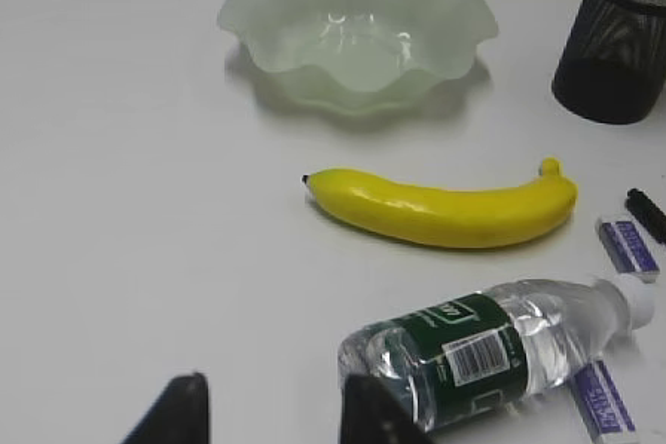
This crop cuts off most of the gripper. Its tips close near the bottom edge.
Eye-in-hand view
1. Which is the shorter reach from the fingertips, the black pen or the eraser at (608, 422)?
eraser
2. What's the straight-line gap from fingertip to the banana in cm?
35.5
